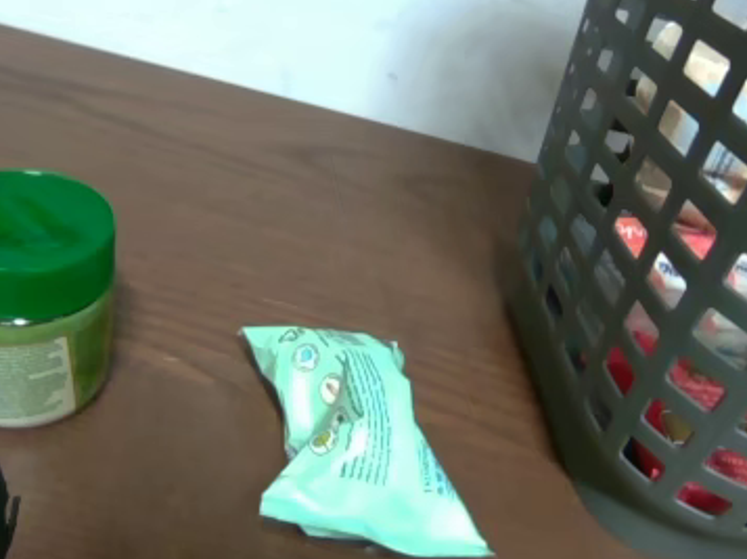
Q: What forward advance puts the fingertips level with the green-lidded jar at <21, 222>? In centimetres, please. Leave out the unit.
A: 15.4
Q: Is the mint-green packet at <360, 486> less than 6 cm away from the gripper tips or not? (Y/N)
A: N
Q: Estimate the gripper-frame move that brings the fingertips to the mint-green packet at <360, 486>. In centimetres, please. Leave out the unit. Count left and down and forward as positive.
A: [-0.9, 10.7, 10.9]
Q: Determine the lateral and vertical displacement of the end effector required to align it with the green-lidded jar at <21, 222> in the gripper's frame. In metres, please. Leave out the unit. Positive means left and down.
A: [0.113, 0.024]
